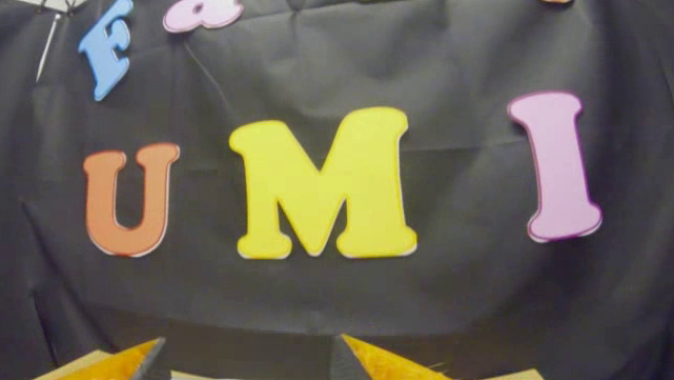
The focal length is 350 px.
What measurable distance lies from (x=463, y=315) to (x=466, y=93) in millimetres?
454

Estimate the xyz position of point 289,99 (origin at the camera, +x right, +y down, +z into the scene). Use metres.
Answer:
(-0.086, -0.201, 0.628)

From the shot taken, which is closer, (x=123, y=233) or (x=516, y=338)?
(x=516, y=338)

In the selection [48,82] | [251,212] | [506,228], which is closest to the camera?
[506,228]

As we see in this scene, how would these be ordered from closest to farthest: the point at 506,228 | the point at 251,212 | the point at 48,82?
the point at 506,228 → the point at 251,212 → the point at 48,82

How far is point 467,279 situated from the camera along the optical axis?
549 millimetres

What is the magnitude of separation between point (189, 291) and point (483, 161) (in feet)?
2.141

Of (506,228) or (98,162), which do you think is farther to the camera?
(98,162)

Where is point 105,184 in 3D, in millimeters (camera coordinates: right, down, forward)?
(-571, -18, 688)

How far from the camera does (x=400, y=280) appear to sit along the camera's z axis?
0.571 meters

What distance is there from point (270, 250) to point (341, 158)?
23.7 centimetres

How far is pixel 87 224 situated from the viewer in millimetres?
688

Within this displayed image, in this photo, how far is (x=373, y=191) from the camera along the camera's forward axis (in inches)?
23.35

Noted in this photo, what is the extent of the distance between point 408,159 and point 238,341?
20.86 inches

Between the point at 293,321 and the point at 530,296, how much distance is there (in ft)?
1.528

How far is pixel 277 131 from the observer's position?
2.075ft

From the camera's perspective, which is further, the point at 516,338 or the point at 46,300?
the point at 46,300

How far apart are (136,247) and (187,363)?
340mm

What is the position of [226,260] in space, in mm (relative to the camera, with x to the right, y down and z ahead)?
(-218, 163, 632)

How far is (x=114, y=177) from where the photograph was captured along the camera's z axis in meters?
0.686

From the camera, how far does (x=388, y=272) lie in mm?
577

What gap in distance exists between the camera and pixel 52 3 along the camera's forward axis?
2.522 feet

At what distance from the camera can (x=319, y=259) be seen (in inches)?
23.82
